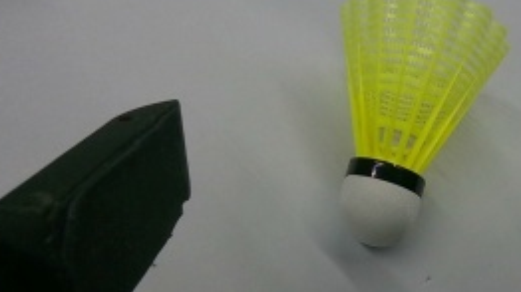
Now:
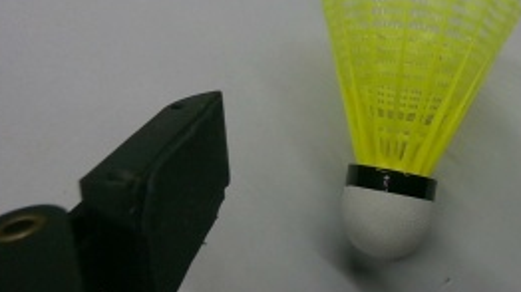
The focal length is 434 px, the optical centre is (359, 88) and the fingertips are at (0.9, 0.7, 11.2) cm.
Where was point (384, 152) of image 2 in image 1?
[381, 147]
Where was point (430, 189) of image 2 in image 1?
[420, 186]
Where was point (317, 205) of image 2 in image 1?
[316, 199]
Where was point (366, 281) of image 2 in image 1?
[352, 269]
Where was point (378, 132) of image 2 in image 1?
[378, 130]
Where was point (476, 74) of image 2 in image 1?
[465, 92]
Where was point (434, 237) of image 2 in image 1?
[418, 238]
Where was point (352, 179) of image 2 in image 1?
[352, 170]
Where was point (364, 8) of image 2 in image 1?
[376, 28]
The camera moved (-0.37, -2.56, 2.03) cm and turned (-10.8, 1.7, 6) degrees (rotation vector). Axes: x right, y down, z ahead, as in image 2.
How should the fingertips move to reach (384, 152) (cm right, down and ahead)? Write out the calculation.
Same point in image 1: (381, 147)
Lens distortion: small
With the camera's turn undone = (381, 147) rotated by (10.8, -1.7, -6) degrees = (370, 63)
Shift in y = 63 − 152 = -89 px
Pixels from centre = 63 − 88 = -25 px
Depth = (focal length × move down − pixels from centre × move ahead) / shift = (434 × (-2.56) − (-25) × 2.03) / (-89) = (-1111.04 − (-50.75)) / (-89) = -1060.29 / (-89) = 11.9 cm
Right of the camera = (x − centre x) × depth / focal length = (384 − 359) × 11.9 / 434 = 0.7 cm
Down from the camera = (y − centre y) × depth / focal length = (152 − 88) × 11.9 / 434 = 1.8 cm
Offset = (right, down, depth) − fingertips = (0.7, 1.8, 11.9) − (0.9, 0.7, 11.2) = (-0.2, 1.1, 0.7) cm
Would closing now pinch that exact spot? maybe
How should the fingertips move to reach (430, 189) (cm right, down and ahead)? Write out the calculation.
Same point in image 1: (420, 186)
Lens distortion: small
With the camera's turn undone = (420, 186) rotated by (10.8, -1.7, -6) degrees = (411, 97)
Shift in y = 97 − 189 = -92 px
Pixels from centre = 97 − 88 = 9 px
Depth = (focal length × move down − pixels from centre × move ahead) / shift = (434 × (-2.56) − 9 × 2.03) / (-92) = (-1111.04 − 18.27) / (-92) = -1129.31 / (-92) = 12.3 cm
Right of the camera = (x − centre x) × depth / focal length = (430 − 359) × 12.3 / 434 = 2.0 cm
Down from the camera = (y − centre y) × depth / focal length = (189 − 88) × 12.3 / 434 = 2.9 cm
Offset = (right, down, depth) − fingertips = (2.0, 2.9, 12.3) − (0.9, 0.7, 11.2) = (1.1, 2.2, 1.1) cm
Would closing now pinch that exact spot? no
